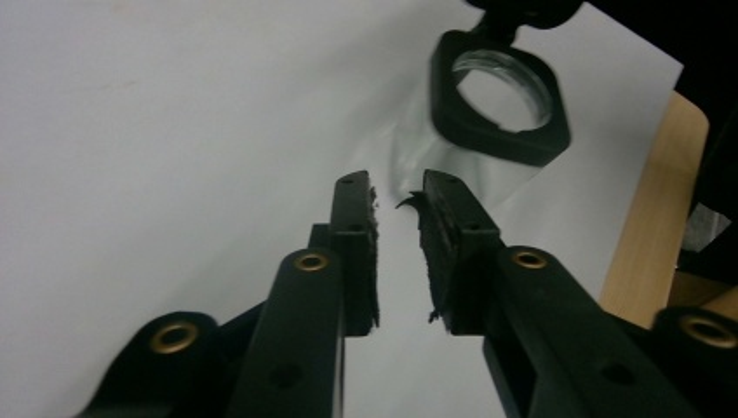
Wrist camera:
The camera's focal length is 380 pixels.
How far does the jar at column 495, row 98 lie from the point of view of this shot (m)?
0.328 m.
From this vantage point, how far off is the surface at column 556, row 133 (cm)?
18.6 cm.
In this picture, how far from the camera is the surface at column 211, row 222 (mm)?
202 mm.
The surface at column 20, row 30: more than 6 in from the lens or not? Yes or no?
Yes.
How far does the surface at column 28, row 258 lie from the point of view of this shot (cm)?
16.9 cm.
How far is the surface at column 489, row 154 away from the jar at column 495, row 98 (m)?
0.174 m.
